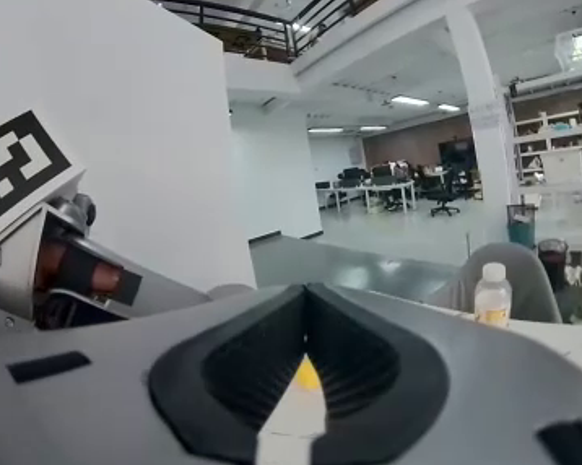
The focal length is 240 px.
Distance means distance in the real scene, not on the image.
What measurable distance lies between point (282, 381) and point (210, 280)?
1.23 m

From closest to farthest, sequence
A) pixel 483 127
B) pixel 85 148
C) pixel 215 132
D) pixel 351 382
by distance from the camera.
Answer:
1. pixel 351 382
2. pixel 85 148
3. pixel 215 132
4. pixel 483 127

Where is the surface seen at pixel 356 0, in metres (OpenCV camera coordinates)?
(0.876, -3.015, 2.255)

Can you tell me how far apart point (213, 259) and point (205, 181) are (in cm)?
39.6

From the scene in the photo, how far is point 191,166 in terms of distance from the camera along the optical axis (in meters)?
1.08

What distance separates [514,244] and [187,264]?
1320 mm

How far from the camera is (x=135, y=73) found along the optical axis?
790 mm

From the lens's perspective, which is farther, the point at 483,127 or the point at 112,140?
the point at 483,127

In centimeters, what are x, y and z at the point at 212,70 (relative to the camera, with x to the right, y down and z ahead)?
(-43.9, -83.9, 109.0)

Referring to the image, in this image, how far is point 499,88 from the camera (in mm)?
1326

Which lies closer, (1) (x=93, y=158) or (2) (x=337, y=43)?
(1) (x=93, y=158)

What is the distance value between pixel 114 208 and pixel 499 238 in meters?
2.53

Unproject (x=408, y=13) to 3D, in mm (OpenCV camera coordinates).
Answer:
(1184, -2092, 1641)

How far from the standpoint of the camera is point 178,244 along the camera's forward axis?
1079 mm

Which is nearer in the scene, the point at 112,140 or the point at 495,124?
the point at 112,140

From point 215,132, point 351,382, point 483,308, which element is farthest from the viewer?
point 215,132

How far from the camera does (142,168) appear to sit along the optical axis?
901mm

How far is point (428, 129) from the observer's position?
15.614 feet

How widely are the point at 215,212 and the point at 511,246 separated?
127.1cm

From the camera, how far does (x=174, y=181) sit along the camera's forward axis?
1028 mm

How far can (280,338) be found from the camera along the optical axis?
9.8cm

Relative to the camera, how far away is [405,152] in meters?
5.09

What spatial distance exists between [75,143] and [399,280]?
2.52 metres
